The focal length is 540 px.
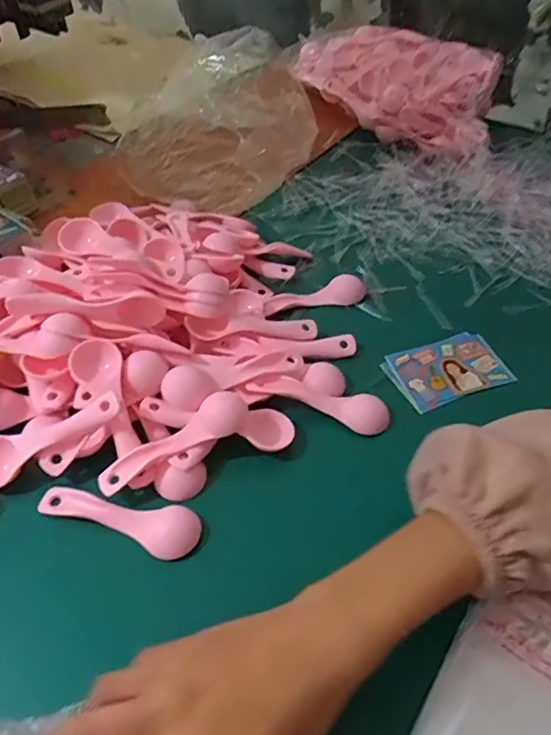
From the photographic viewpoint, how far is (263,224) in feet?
2.01

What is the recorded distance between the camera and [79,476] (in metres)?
0.40

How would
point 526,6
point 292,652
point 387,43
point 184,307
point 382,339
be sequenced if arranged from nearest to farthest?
point 292,652 < point 184,307 < point 382,339 < point 387,43 < point 526,6

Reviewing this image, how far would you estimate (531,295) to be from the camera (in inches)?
20.24

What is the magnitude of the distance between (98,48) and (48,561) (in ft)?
3.44

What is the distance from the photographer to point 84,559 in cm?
39.1

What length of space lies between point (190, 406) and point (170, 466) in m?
0.05

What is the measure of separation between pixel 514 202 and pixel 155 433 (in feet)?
1.56

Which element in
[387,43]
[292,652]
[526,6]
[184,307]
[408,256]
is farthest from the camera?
[526,6]

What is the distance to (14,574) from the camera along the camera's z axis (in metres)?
0.37

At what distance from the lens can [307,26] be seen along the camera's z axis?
128.1cm

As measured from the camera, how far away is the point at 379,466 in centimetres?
41.3

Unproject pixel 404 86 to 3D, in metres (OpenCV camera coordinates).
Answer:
(0.171, -0.373, 0.720)

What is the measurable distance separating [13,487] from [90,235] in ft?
0.72

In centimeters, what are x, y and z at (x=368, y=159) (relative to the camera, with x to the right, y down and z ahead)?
(12.1, -27.2, 71.0)

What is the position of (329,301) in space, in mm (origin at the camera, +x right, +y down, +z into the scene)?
(51, -63, 515)

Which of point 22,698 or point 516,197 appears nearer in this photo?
point 22,698

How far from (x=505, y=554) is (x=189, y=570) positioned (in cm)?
23.2

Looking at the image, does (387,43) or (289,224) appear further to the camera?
(387,43)

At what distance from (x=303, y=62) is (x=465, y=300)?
0.52 metres

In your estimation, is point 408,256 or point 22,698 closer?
point 22,698

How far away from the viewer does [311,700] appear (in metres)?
0.24

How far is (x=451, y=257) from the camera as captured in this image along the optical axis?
1.858 feet
